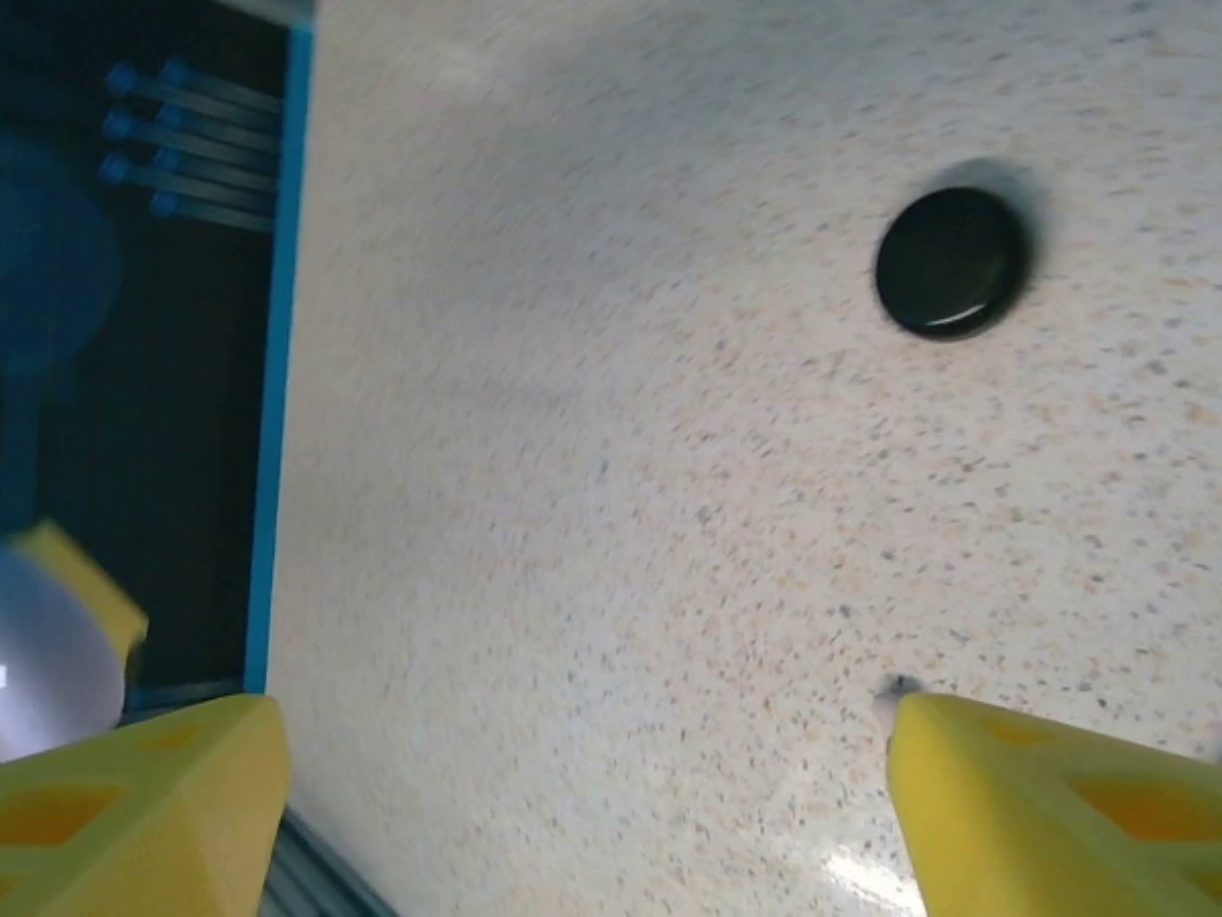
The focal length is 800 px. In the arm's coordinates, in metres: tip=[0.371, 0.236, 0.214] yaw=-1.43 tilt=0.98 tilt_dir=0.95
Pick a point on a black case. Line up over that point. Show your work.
Black case: at (954, 261)
Going straight down, the gripper lands at: (1102, 622)
Offset right in the image: about -0.024 m
Offset up in the image: about 0.110 m
Image right, in the arm's axes = (cos(yaw), sin(yaw)) = (cos(-1.43), sin(-1.43)) = (0.140, -0.990)
Image up, in the arm's axes = (-sin(yaw), cos(yaw)) = (0.990, 0.140)
Move = offset right * image right + offset up * image up = -0.024 * (0.140, -0.990) + 0.110 * (0.990, 0.140) = (0.106, 0.039) m
Target = tip + move = (0.371, 0.236) + (0.106, 0.039) = (0.477, 0.275) m
Distance to move = sqrt(0.106^2 + 0.039^2) = 0.113 m
Lined up before moving (within 0.02 m)? 0.113 >= 0.02, so no
